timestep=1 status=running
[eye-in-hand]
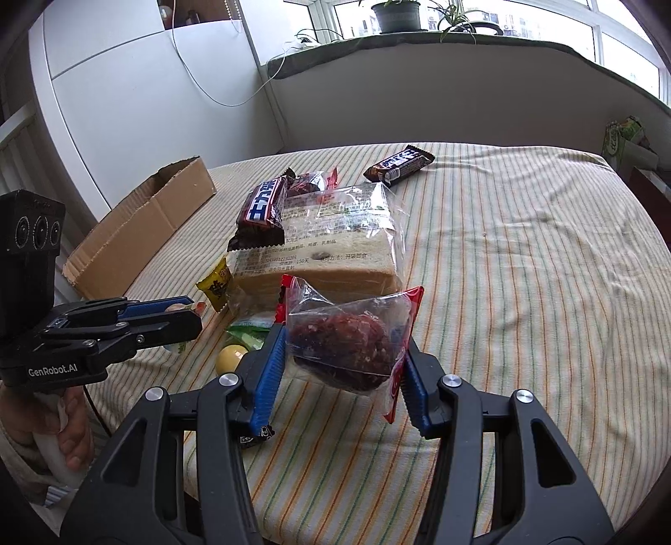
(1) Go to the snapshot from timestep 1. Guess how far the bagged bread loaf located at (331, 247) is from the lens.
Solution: 14.9 cm
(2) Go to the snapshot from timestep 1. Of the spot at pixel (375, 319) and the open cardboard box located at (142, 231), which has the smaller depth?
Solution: the spot at pixel (375, 319)
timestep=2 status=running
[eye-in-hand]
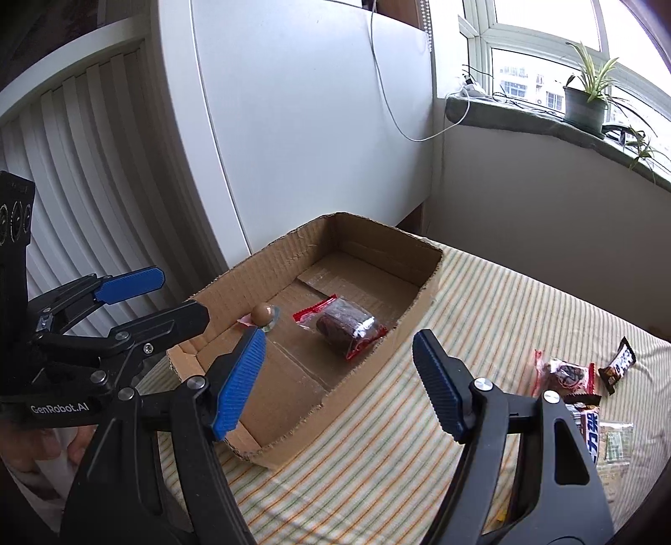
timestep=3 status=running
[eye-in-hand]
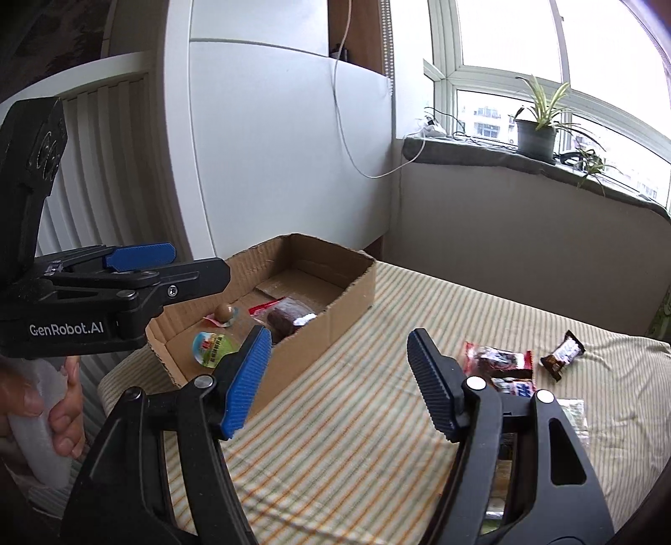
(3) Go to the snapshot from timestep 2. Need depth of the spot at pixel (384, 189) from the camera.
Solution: 54.9 cm
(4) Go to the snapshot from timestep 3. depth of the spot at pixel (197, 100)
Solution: 25.7 cm
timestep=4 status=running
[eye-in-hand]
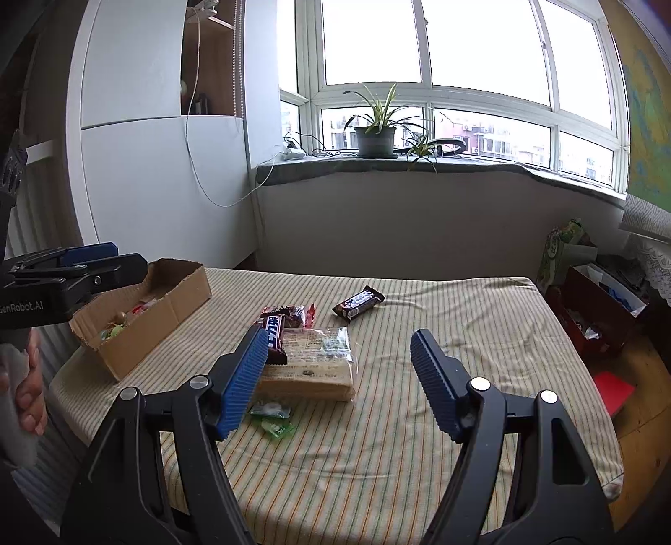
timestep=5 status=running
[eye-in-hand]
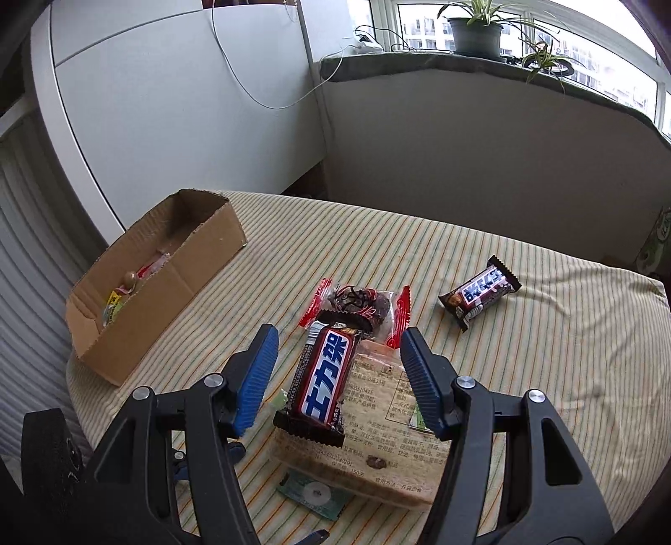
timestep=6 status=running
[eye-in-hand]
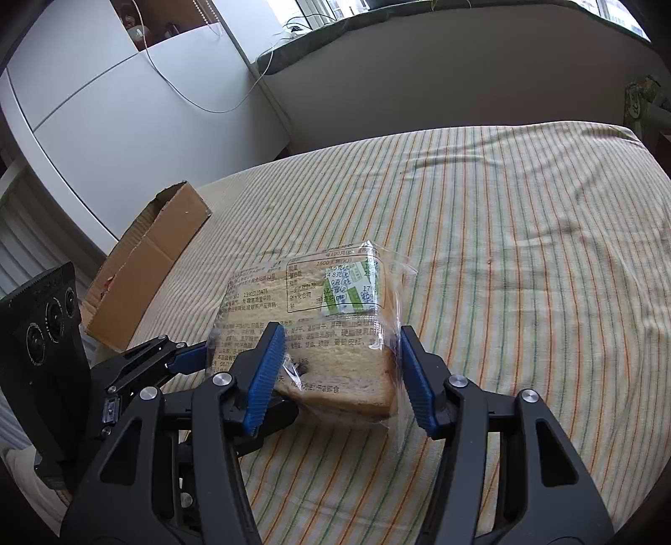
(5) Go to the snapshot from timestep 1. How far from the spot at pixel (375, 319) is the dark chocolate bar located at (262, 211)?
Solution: 10.3 cm
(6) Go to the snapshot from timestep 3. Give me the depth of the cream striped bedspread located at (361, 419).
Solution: 19.6 cm
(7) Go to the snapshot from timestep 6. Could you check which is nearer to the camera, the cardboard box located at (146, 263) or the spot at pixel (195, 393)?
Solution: the spot at pixel (195, 393)
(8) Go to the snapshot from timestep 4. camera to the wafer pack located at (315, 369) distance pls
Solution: 24.1 cm
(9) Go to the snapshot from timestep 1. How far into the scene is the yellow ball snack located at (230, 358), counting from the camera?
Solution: 13.1 cm
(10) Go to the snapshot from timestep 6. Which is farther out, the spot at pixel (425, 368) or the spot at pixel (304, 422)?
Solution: the spot at pixel (304, 422)
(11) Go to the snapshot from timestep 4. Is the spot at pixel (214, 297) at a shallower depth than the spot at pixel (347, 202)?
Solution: yes
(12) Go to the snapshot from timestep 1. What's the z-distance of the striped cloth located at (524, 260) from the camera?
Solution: 14.9 cm
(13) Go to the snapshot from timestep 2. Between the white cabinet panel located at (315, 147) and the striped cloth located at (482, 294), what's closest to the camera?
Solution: the striped cloth
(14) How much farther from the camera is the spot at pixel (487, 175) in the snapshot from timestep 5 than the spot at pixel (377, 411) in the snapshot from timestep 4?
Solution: 33.0 cm
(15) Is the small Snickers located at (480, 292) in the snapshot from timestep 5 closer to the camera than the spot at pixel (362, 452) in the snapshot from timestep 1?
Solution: no
